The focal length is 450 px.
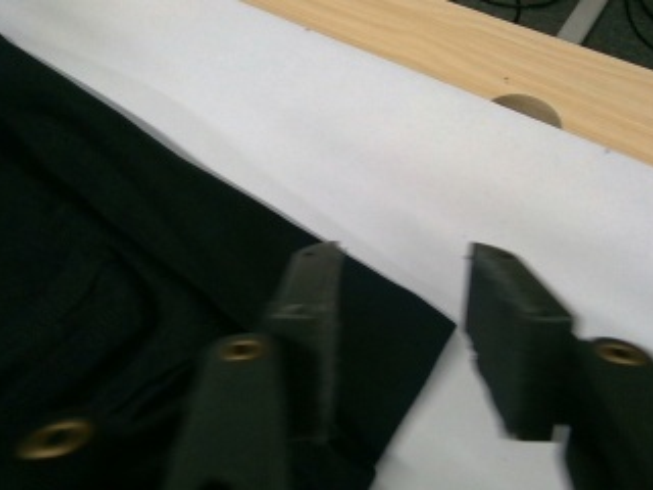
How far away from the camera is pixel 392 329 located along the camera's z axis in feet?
0.628

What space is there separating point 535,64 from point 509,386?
0.919 ft

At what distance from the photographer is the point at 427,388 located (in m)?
0.182

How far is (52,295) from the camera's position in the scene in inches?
8.79

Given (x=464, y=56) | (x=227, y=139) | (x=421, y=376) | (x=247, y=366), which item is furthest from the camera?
(x=464, y=56)

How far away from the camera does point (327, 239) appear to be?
0.221 meters

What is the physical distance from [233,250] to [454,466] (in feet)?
0.447

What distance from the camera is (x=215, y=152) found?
25.6 centimetres

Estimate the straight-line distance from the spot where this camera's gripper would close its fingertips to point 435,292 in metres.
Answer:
0.096

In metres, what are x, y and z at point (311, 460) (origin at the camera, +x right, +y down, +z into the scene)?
(-0.006, 0.083, 0.172)

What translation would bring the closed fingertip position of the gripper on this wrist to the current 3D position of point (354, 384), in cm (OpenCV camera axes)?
(-0.5, 5.1, 7.2)

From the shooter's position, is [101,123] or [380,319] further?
[101,123]

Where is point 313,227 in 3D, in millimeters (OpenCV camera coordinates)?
(-6, -9, 225)

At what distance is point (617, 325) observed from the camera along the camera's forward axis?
18.2 cm

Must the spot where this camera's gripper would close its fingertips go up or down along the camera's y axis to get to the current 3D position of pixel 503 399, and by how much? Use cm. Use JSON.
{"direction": "down", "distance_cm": 2.1}

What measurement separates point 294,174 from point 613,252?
16.3cm

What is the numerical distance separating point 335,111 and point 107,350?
171 mm

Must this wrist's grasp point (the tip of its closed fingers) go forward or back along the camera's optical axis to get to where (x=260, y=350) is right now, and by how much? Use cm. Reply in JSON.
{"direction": "back", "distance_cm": 4.2}

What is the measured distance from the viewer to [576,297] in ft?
0.625

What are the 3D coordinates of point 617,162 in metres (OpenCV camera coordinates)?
(0.152, -0.043, 0.220)

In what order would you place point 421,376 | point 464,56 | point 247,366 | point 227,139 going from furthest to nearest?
1. point 464,56
2. point 227,139
3. point 421,376
4. point 247,366

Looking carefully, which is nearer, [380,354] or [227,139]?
[380,354]

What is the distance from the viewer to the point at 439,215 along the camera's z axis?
218 millimetres

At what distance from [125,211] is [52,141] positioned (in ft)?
0.251

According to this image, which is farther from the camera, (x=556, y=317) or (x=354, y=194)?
(x=354, y=194)

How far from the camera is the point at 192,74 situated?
0.948 ft

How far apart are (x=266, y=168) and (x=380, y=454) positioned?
154mm
